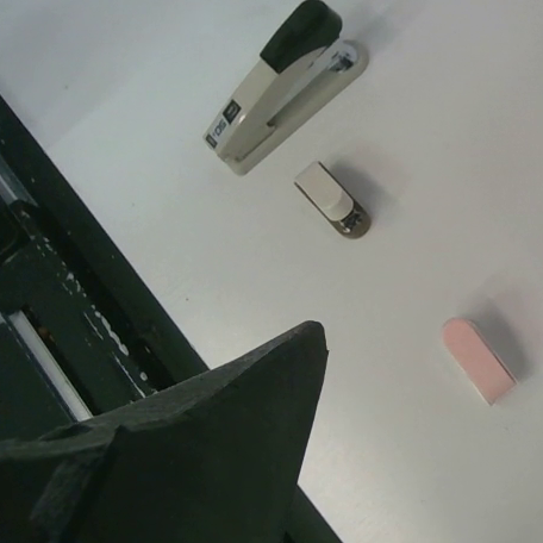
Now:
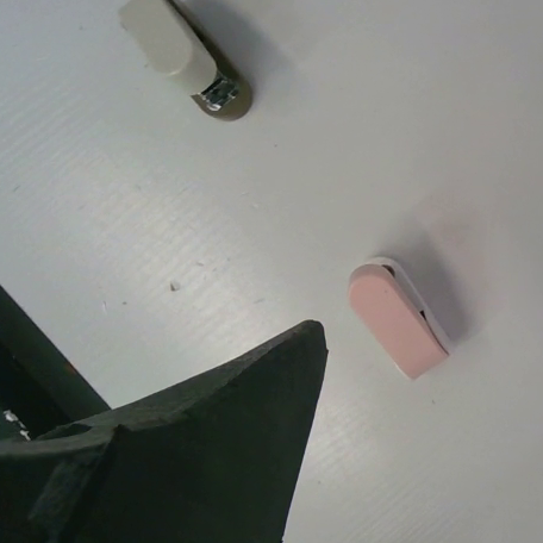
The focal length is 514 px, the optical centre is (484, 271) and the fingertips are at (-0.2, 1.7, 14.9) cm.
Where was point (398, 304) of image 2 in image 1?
[478, 342]
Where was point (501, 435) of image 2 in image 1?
out of view
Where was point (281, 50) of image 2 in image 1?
[388, 192]
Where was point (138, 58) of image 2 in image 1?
[303, 205]
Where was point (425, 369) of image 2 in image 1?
[499, 395]
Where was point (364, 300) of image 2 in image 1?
[454, 339]
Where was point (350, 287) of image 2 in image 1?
[444, 329]
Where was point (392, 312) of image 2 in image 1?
[474, 348]
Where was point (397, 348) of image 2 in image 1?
[478, 376]
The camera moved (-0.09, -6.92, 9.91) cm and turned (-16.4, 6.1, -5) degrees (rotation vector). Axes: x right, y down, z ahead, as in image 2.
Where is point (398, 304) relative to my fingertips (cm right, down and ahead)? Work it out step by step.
Same point in image 1: (478, 342)
Lens distortion: small
With the camera's turn undone = (478, 342) rotated by (16.4, -6.1, 5) degrees = (423, 191)
Disparity in y = 191 - 304 = -113 px
Pixels from centre = 191 - 271 = -80 px
Depth = (focal length * move down - pixels from centre * move ahead) / disparity = (514 * (-6.92) - (-80) * 9.91) / (-113) = (-3556.88 - (-792.8)) / (-113) = -2764.08 / (-113) = 24.5 cm
Right of the camera = (x - centre x) * depth / focal length = (398 - 484) * 24.5 / 514 = -4.1 cm
Down from the camera = (y - centre y) * depth / focal length = (304 - 271) * 24.5 / 514 = 1.6 cm
Offset = (right, down, depth) - fingertips = (-4.1, 1.6, 24.5) - (-0.2, 1.7, 14.9) = (-3.9, -0.1, 9.6) cm
Would closing now pinch that exact spot? no
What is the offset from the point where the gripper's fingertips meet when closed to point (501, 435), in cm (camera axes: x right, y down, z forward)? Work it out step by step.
Same point in image 1: out of view, so can't triangulate
Depth by eye: about 28.6 cm
Right of the camera = (x - centre x) * depth / focal length = (501 - 484) * 28.6 / 514 = 0.9 cm
Down from the camera = (y - centre y) * depth / focal length = (435 - 271) * 28.6 / 514 = 9.1 cm
Offset = (right, down, depth) - fingertips = (0.9, 9.1, 28.6) - (-0.2, 1.7, 14.9) = (1.1, 7.4, 13.7) cm
Would closing now pinch that exact spot? no
